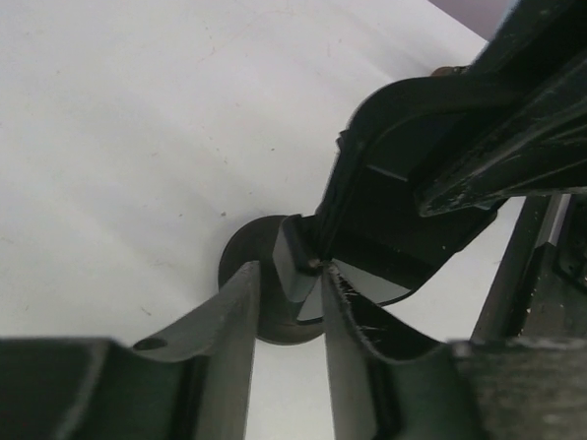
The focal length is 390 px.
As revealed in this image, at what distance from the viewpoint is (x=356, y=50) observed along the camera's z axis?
1.669ft

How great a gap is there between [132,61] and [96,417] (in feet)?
1.445

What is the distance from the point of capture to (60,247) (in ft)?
0.981

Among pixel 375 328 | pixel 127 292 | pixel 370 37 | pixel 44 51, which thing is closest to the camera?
pixel 375 328

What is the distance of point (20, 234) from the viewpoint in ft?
0.970

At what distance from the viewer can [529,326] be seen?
376 millimetres

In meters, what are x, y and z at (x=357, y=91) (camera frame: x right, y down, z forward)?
(0.078, -0.159, 0.473)

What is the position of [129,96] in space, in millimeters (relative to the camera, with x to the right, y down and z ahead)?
(-164, -123, 382)

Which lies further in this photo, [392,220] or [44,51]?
[44,51]

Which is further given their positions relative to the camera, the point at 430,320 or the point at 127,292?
the point at 430,320

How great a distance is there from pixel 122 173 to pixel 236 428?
30.5cm

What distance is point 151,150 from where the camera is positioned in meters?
0.361

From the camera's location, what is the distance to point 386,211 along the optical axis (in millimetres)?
139

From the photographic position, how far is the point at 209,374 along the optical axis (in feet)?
0.195

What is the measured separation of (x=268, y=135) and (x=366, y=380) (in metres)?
0.374

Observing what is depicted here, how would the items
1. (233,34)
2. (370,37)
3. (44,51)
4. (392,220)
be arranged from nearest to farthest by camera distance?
(392,220) < (44,51) < (233,34) < (370,37)

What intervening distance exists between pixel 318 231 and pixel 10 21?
17.06 inches

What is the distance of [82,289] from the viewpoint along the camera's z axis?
290 mm

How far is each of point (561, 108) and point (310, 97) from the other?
0.371 metres

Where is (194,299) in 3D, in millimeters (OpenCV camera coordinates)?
(-79, 64, 309)

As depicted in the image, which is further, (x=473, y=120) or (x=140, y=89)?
(x=140, y=89)

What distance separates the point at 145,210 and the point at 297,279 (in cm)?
22.4

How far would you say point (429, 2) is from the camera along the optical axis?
0.618 m
